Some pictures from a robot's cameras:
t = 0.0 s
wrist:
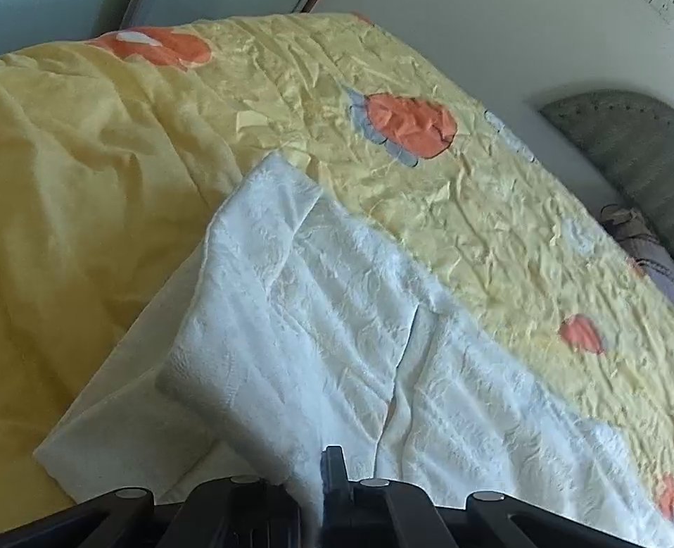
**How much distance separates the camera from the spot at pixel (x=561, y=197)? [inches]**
29.0

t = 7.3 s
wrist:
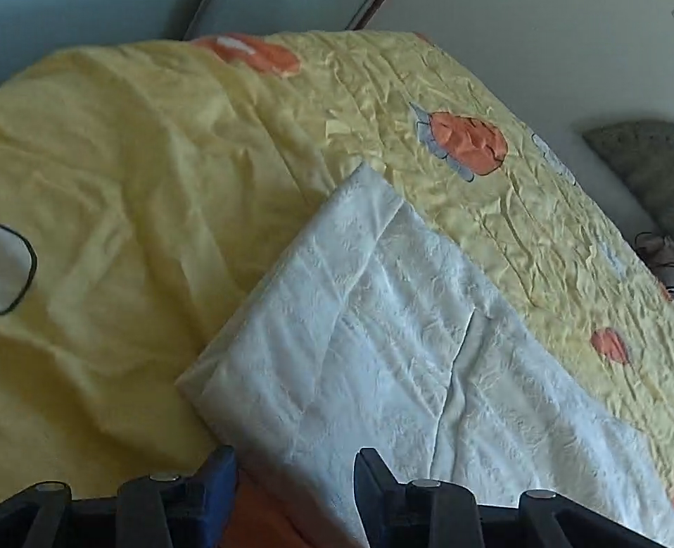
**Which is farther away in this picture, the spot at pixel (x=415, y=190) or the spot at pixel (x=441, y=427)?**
spot at pixel (x=415, y=190)

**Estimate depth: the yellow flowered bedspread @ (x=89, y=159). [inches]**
8.8

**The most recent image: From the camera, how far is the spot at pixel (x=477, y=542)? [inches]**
3.0

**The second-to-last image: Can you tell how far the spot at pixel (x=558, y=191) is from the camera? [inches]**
29.6

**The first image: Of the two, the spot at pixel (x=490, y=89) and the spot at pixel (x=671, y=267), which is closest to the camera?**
spot at pixel (x=671, y=267)

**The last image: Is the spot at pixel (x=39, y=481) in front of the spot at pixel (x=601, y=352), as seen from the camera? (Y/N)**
Y.

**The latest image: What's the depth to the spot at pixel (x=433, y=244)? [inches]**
11.9

